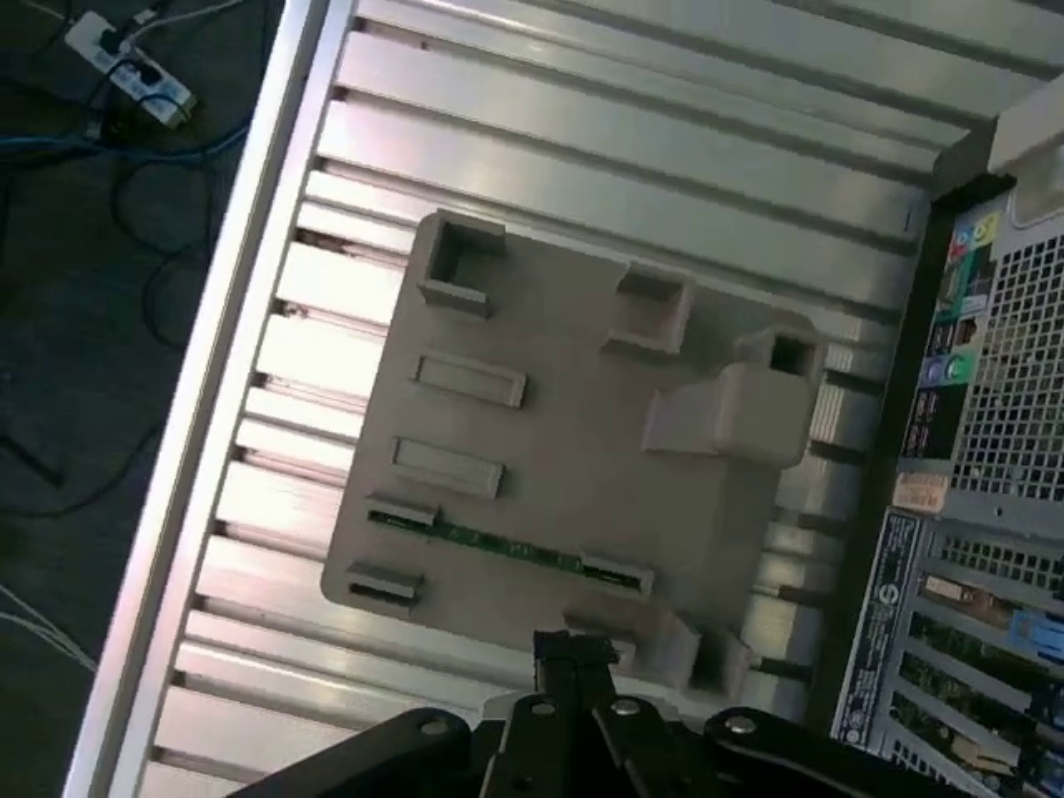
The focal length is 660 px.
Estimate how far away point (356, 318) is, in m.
0.345
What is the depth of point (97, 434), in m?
1.126
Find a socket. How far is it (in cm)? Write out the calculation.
Pixel: (142, 78)
Opposite edges: (118, 85), (145, 54)
Size in the image = sqrt((145 - 118)^2 + (85 - 54)^2) = 41 px
True size: about 7.2 cm
Depth = focal length * true size / size in the image = 660 * 7.2 / 41 = 115.9 cm
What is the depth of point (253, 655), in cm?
33.9
